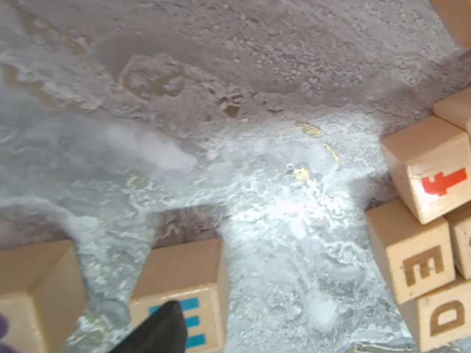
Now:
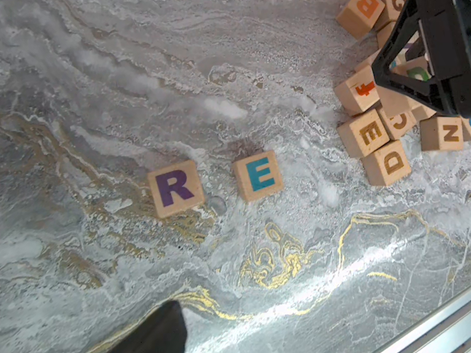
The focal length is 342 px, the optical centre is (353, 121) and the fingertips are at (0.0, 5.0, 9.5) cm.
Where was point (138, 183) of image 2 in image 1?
out of view
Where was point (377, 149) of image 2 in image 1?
[426, 294]
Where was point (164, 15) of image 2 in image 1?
out of view
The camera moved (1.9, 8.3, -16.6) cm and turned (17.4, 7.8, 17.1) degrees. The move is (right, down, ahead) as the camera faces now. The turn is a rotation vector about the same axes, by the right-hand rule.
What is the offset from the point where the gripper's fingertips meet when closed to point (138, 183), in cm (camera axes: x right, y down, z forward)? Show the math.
Same point in image 1: out of view, so can't triangulate
Estimated depth: about 24.5 cm
Right of the camera: about -15.4 cm
Down from the camera: about 4.2 cm
From the fingertips = (right, down, depth) - fingertips = (-15.4, 4.2, 24.5) - (0.0, 5.0, 9.5) = (-15.4, -0.8, 15.0) cm
Between the fingers? no
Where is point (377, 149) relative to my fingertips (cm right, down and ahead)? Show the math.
Same point in image 1: (426, 294)
Lens distortion: small
Corrected for the turn = (426, 294) rotated by (-17.4, -7.8, -17.1) degrees = (463, 411)
Shift in y = 411 - 149 = 262 px
Pixels from centre = 411 - 121 = 290 px
Depth = (focal length * move down - pixels from centre * move ahead) / shift = (342 * 8.3 - 290 * (-16.6)) / 262 = (2838.6 - (-4814)) / 262 = 7652.6 / 262 = 29.2 cm
Right of the camera: about 2.0 cm
Down from the camera: about 2.2 cm
From the fingertips = (right, down, depth) - fingertips = (2.0, 2.2, 29.2) - (0.0, 5.0, 9.5) = (2.0, -2.8, 19.7) cm
Between the fingers? no
